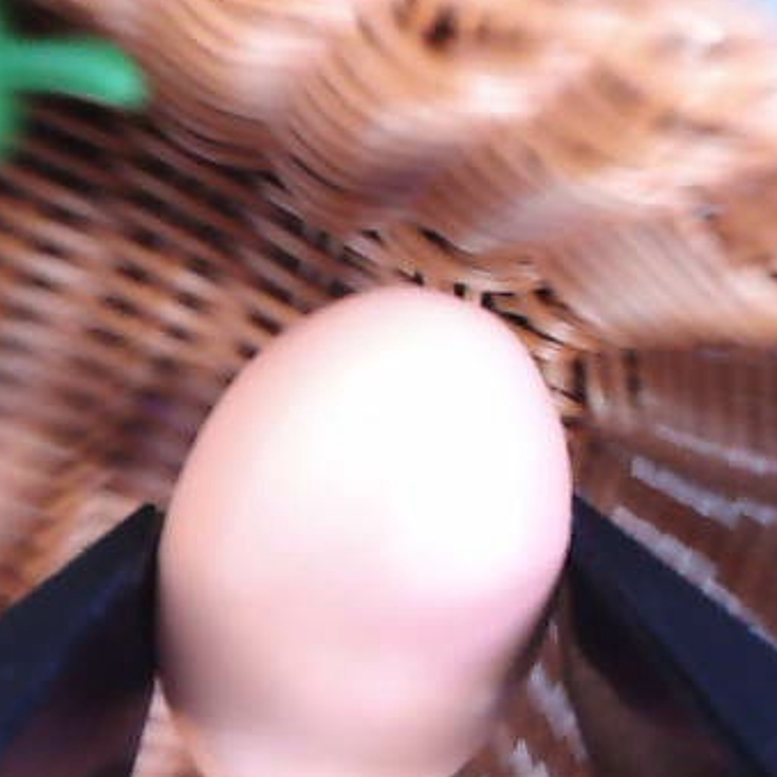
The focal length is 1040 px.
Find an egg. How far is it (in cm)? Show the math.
Pixel: (367, 535)
Opposite edges: (175, 494), (541, 621)
Apparent size = √((541 - 175)² + (621 - 494)²) = 387 px
Physical size ≈ 4.0 cm
Distance = focal length · physical size / apparent size = 1040 · 4.0 / 387 = 10.7 cm
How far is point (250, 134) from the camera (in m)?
0.141
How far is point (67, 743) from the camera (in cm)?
9.0
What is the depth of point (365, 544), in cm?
9.9
